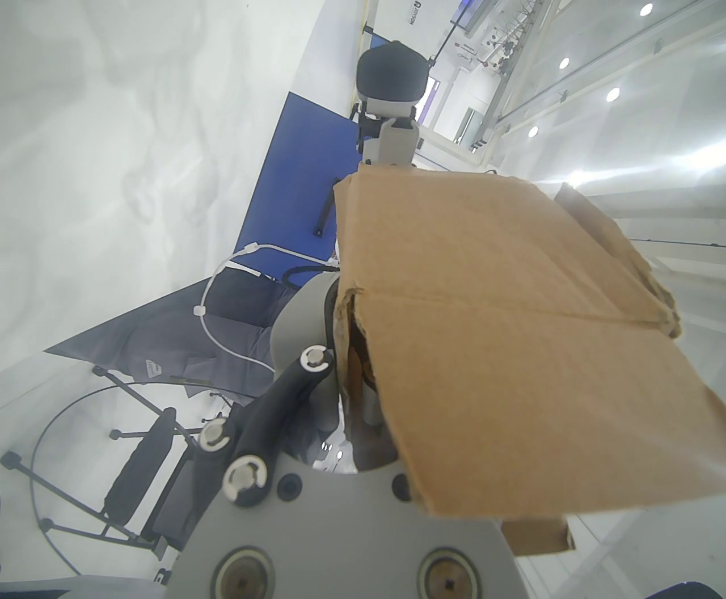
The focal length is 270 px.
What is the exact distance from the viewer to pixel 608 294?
0.091 m

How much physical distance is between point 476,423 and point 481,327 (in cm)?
2.8

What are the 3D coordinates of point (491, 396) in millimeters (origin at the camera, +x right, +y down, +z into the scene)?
(35, 24, 67)

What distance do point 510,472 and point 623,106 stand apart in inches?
243.45

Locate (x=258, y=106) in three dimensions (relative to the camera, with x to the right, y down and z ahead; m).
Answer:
(-0.139, -0.283, 0.388)

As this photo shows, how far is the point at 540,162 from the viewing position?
17.463 feet

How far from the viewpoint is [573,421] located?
64mm

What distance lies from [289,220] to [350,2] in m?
3.838

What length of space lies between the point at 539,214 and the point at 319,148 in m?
0.589

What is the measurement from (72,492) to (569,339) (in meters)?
2.235

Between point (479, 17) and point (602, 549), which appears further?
point (479, 17)

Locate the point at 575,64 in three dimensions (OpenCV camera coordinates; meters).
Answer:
(3.792, -3.992, 4.163)

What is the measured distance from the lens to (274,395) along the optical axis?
7.8cm

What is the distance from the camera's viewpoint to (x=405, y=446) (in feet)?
0.197

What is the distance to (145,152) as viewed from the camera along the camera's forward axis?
0.218 m

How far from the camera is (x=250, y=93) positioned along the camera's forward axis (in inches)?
13.79

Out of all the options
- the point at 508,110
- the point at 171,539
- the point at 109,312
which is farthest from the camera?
the point at 508,110

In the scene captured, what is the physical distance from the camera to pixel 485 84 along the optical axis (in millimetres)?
6010

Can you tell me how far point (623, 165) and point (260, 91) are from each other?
18.925 feet

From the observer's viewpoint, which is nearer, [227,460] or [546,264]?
[227,460]

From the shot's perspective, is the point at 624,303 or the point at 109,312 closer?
the point at 624,303

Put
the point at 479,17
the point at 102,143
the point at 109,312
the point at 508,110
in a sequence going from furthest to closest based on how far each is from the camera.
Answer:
the point at 508,110, the point at 479,17, the point at 109,312, the point at 102,143

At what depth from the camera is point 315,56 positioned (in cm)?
257.6
